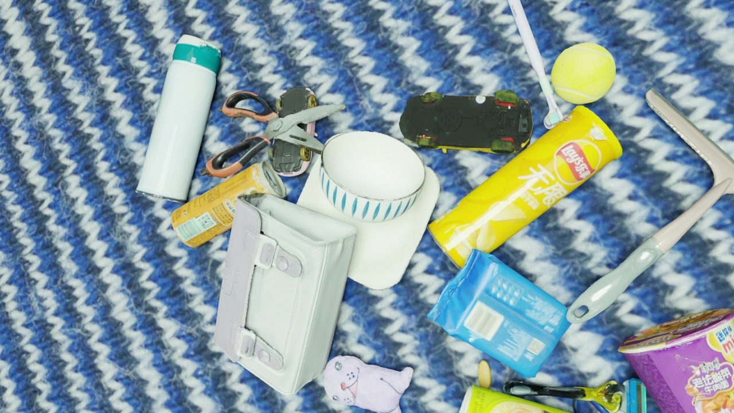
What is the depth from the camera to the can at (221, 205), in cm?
69.0
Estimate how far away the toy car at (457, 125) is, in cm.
62.2
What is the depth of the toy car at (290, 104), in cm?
68.6
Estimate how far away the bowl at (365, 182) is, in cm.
58.8
